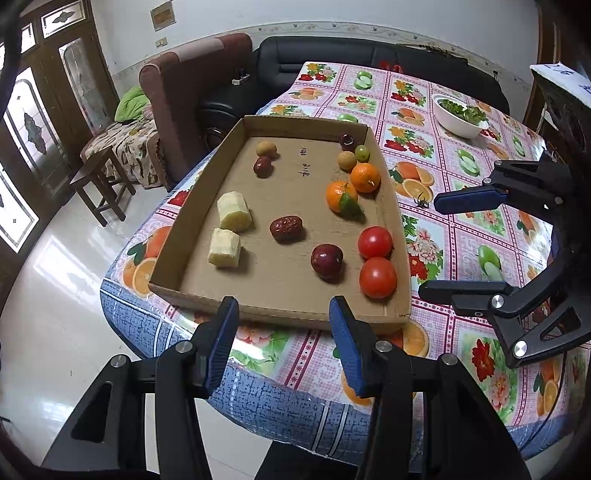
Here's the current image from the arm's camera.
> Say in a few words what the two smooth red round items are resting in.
In the cardboard tray
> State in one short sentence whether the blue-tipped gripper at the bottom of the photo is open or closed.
The gripper is open.
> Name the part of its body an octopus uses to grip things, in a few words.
The suckers on its arms
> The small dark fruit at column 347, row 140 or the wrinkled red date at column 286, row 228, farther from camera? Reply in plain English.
The small dark fruit is the more distant one.
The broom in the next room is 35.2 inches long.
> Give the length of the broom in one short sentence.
The broom is 35.2 inches long.
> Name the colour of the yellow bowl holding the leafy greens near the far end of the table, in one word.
White
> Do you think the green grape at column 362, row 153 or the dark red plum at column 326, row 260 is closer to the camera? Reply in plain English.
It looks like the dark red plum is nearer.
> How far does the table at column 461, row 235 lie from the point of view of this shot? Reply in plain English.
Around 0.234 m.
